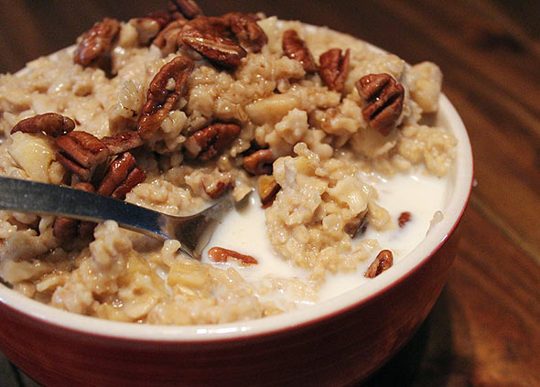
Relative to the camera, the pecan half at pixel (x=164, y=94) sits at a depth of 267 mm.
